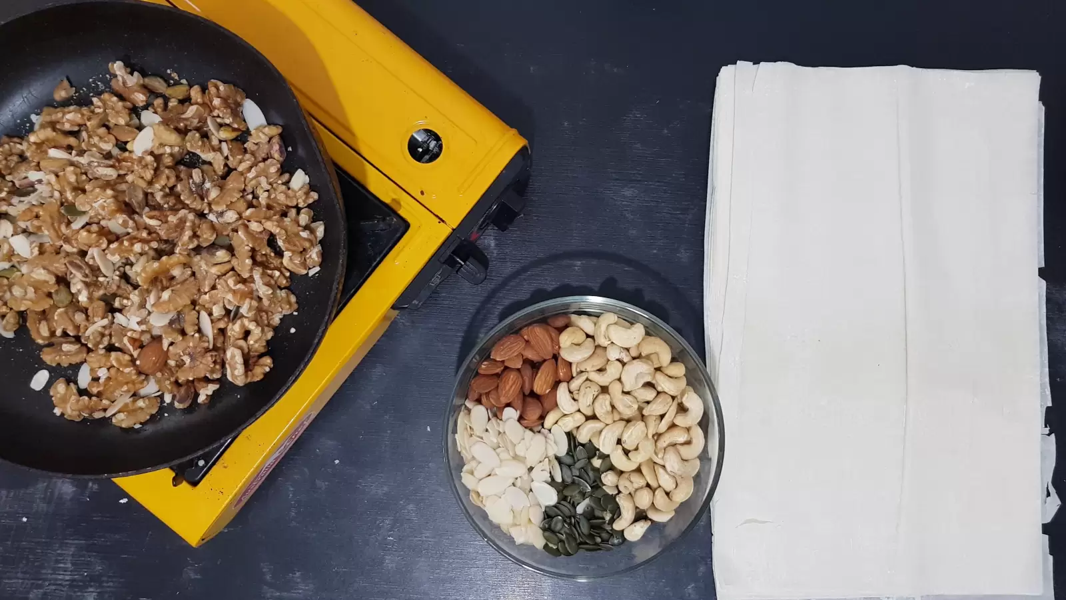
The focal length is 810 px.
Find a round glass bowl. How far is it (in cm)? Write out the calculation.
Pixel: (655, 531)
Edge pixels: (582, 296), (603, 575)
Size in pixels = √((603 - 582)² + (575 - 296)²) = 280 px
Actual size ≈ 18.0 cm
Distance from the camera = focal length · actual size / size in pixels = 810 · 18.0 / 280 = 52.1 cm
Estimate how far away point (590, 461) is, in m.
0.506
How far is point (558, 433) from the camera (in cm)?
50.4
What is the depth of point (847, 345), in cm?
52.3
